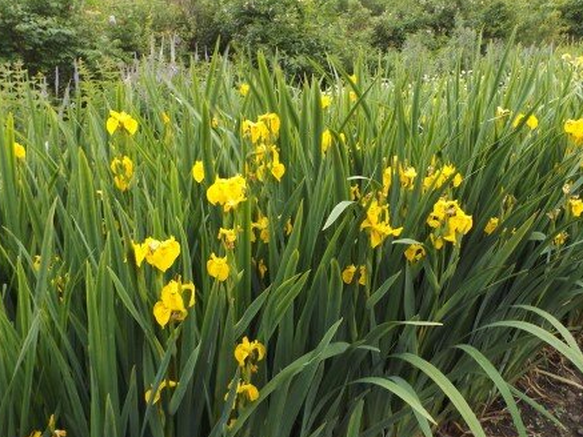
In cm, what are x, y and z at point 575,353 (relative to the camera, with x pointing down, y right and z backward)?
(22, 47, -98)

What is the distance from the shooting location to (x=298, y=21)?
8574 mm

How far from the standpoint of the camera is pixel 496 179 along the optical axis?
1353mm

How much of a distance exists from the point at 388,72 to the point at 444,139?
3.81ft

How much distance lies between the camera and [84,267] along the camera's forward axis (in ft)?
3.28

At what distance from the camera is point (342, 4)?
12.8 metres

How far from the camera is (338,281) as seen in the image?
1.05m

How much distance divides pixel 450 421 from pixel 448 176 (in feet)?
2.05

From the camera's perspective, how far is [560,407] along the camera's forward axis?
60.4 inches

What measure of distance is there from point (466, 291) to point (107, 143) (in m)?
0.94

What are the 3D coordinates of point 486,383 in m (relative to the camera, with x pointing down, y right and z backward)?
(0.39, 0.46, -1.41)

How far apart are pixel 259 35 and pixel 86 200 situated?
25.4ft

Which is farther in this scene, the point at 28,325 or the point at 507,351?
the point at 507,351

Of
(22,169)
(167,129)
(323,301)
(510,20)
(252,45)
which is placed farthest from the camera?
(510,20)

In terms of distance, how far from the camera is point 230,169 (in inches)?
49.4

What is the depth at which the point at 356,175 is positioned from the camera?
4.43 ft

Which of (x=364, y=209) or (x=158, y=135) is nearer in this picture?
(x=364, y=209)

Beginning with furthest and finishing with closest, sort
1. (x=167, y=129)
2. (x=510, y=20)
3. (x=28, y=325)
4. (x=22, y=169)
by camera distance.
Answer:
(x=510, y=20), (x=167, y=129), (x=22, y=169), (x=28, y=325)

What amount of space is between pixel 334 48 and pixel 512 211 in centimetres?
762

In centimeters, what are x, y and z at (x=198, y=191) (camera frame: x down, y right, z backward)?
(-5, -18, -122)

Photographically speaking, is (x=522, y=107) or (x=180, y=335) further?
(x=522, y=107)

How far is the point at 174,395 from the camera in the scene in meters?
0.89

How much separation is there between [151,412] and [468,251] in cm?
74
